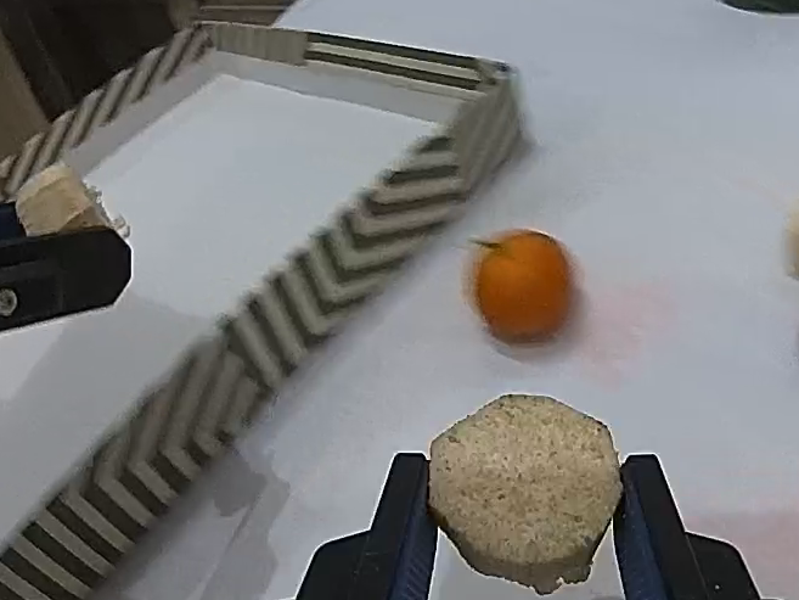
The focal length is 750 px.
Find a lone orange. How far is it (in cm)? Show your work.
Pixel: (524, 285)
Endpoints: (523, 229), (523, 346)
Apparent size = 346 - 229 = 117 px
Real size: about 3.4 cm
Distance from the camera = focal length * real size / apparent size = 750 * 3.4 / 117 = 21.8 cm
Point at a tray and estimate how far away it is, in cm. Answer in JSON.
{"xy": [311, 303], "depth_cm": 23.0}
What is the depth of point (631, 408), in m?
0.205
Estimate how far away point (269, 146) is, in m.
0.337
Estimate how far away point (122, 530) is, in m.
0.189
